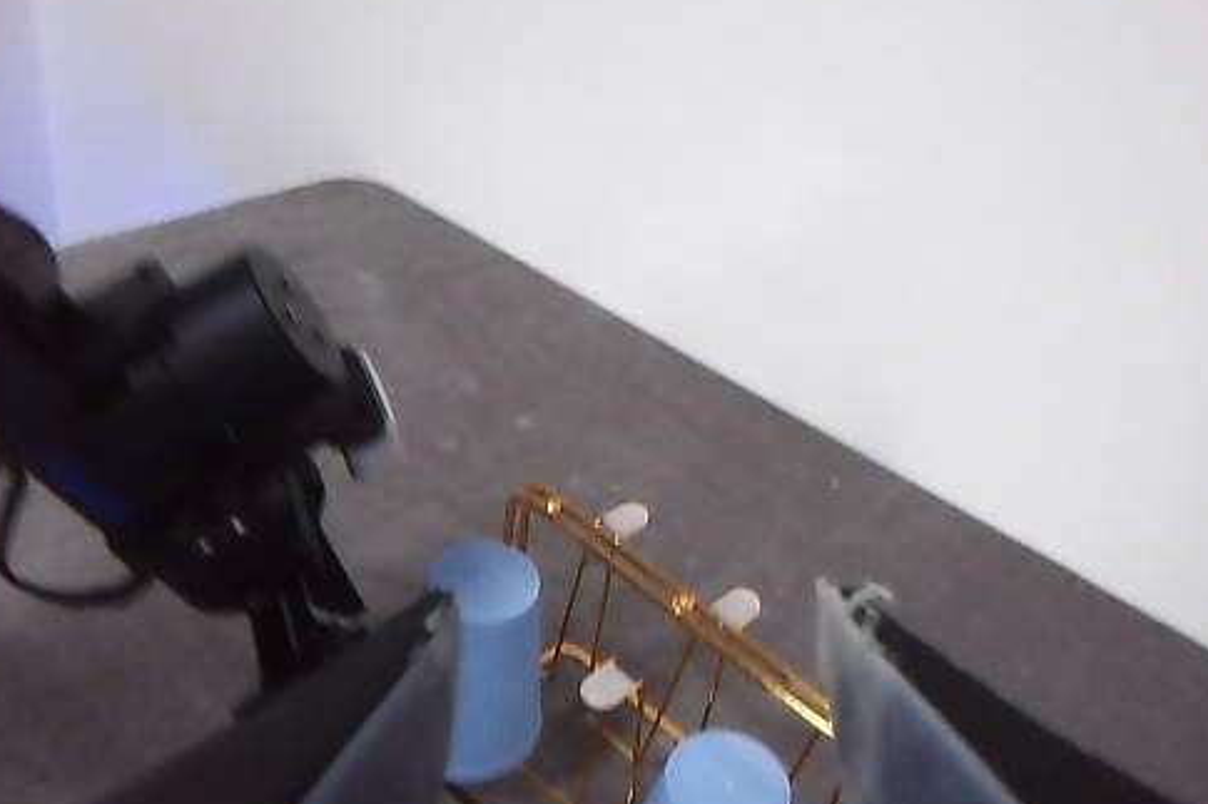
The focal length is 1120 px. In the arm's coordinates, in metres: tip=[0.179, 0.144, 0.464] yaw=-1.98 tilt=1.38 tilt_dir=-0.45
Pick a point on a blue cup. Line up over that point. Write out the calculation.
Blue cup: pixel (489, 578)
Going straight down, the gripper lands: below the picture
Gap right in the picture ≈ -0.019 m
Gap up in the picture ≈ 0.320 m
Picture right, in the arm's axes = (cos(yaw), sin(yaw)) = (cos(-1.98), sin(-1.98)) = (-0.398, -0.917)
Picture up, in the arm's axes = (-sin(yaw), cos(yaw)) = (0.917, -0.398)
Move = gap right × picture right + gap up × picture up = -0.019 × (-0.398, -0.917) + 0.320 × (0.917, -0.398) = (0.301, -0.110) m
New position = tip + move = (0.179, 0.144) + (0.301, -0.110) = (0.480, 0.034) m
Length of the move = √(0.301² + (-0.110)²) = 0.320 m
Lined up before moving (within 0.02 m)? 0.320 ≥ 0.02, so no
